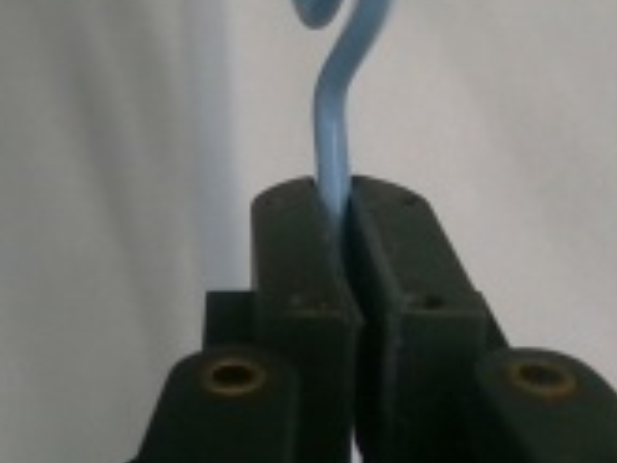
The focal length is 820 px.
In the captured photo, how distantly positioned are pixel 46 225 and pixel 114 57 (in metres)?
0.065

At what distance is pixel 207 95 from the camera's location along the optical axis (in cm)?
27.4

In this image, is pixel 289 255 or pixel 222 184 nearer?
pixel 289 255

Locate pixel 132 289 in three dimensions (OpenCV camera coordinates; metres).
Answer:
(-0.055, 0.018, 0.250)

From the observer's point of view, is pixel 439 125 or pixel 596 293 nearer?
pixel 596 293

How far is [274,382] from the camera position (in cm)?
6.9

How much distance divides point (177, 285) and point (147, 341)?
1.9cm

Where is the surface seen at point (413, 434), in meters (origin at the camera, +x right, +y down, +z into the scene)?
(0.010, 0.019, 0.078)

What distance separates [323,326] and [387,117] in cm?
19.9

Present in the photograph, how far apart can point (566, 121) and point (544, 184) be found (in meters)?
0.024

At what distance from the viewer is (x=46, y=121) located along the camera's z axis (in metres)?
0.272

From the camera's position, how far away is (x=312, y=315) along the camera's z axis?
77 millimetres

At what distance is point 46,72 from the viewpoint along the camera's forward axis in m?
0.278

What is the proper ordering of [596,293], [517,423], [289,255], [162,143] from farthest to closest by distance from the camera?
[162,143] → [596,293] → [289,255] → [517,423]

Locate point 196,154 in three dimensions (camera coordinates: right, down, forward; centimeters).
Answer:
(-3.7, -2.5, 26.6)

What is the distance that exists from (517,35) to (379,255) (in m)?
0.212

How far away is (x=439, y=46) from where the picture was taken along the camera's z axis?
278 millimetres

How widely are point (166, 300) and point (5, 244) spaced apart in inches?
2.25

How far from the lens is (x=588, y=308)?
245 millimetres

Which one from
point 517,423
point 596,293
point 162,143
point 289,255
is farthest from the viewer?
point 162,143

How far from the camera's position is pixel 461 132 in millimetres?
266

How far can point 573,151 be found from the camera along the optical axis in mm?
263
